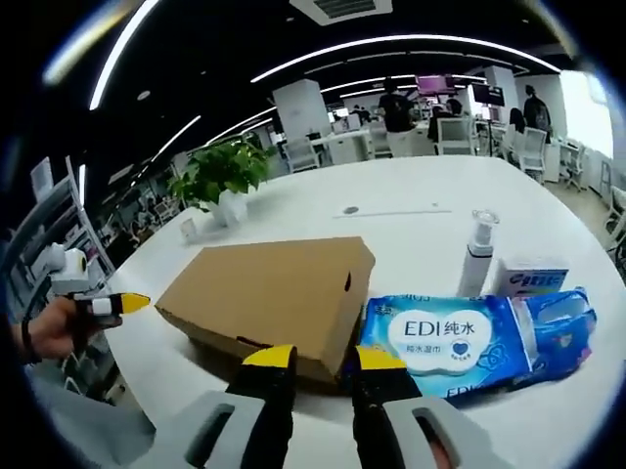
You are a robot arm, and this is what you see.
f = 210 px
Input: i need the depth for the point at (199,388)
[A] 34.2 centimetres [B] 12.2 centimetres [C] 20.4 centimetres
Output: [C]
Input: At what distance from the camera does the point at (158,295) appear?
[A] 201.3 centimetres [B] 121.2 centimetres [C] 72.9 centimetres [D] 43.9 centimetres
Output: [D]
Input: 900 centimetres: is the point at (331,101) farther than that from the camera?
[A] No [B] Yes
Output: [A]
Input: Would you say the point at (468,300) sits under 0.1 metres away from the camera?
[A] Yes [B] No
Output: [B]
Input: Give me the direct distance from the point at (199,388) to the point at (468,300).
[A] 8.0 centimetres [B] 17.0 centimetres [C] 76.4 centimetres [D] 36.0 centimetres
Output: [D]
